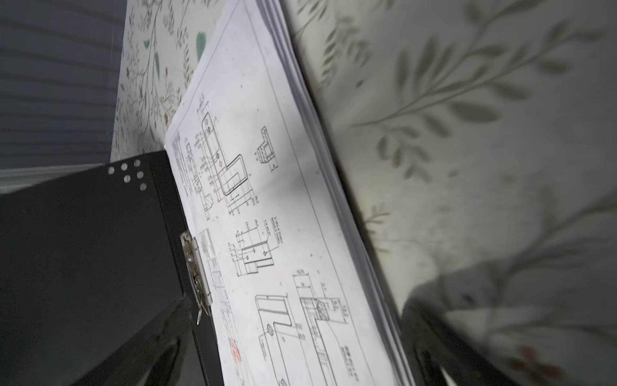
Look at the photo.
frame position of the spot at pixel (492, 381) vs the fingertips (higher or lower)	Lower.
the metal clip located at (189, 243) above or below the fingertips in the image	Above.
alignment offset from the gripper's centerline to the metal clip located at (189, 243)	Left: 13 centimetres, down: 8 centimetres.
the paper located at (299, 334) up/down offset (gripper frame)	Down: 5 centimetres.
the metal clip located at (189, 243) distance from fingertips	21 centimetres.
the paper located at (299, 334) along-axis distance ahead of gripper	2 centimetres.
